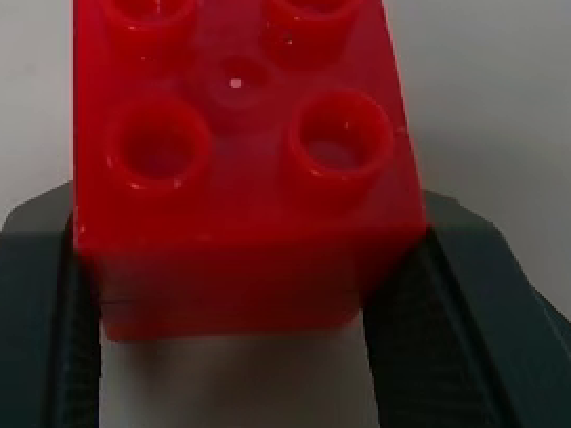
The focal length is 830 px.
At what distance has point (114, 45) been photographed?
0.077 meters

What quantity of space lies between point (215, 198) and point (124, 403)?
0.110ft

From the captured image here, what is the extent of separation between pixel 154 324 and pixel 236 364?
1.3 centimetres

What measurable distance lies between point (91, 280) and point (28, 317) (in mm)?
13

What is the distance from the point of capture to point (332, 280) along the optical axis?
86mm

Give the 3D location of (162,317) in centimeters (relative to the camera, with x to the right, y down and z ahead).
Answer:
(-1.3, 1.1, 8.8)

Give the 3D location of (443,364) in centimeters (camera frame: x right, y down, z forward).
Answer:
(1.3, 1.2, 7.3)

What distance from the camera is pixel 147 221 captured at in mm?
72

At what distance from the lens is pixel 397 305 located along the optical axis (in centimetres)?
8.4

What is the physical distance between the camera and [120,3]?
7.6 centimetres

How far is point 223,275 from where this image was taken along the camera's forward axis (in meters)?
0.081

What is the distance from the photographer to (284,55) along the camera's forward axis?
79 millimetres

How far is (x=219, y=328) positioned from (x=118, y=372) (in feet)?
0.051

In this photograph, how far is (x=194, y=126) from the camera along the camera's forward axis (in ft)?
0.235

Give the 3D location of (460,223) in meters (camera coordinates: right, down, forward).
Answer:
(0.016, 0.001, 0.081)

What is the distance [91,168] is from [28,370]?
20 millimetres

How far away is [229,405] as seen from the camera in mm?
95

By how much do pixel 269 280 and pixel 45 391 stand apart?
29 millimetres
